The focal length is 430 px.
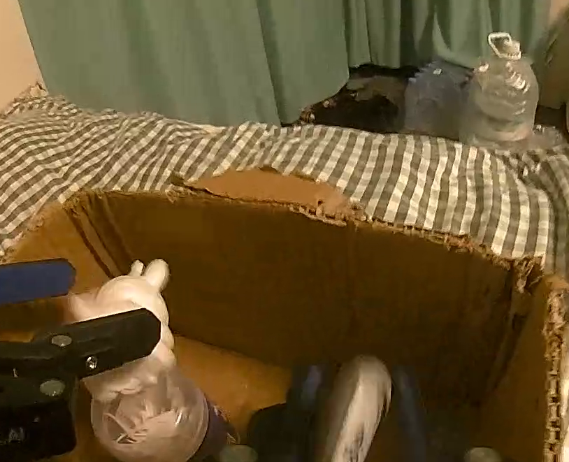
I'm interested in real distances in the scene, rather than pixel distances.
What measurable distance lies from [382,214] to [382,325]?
0.17m

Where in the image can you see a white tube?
[351,424]

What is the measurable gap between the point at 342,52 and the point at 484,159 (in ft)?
5.64

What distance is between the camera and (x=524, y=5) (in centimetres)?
149.6

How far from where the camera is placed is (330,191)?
0.671ft

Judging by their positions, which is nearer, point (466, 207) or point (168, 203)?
point (168, 203)

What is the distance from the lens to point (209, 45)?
121.0 centimetres

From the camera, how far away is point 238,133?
1.738 feet

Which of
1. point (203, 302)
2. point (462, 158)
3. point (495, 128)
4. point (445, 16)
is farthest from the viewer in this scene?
point (445, 16)

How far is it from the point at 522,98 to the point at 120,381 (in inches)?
58.67

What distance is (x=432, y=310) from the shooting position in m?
0.18

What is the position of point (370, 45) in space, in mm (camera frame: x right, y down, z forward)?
(411, -969, 2068)

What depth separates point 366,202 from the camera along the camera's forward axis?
382mm

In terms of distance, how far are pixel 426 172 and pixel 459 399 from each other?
0.25 meters

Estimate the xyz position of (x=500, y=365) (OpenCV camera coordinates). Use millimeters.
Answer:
(102, 65, 181)

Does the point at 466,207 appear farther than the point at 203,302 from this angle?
Yes

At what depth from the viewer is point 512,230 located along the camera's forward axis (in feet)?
1.09

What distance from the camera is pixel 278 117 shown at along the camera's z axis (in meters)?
1.64
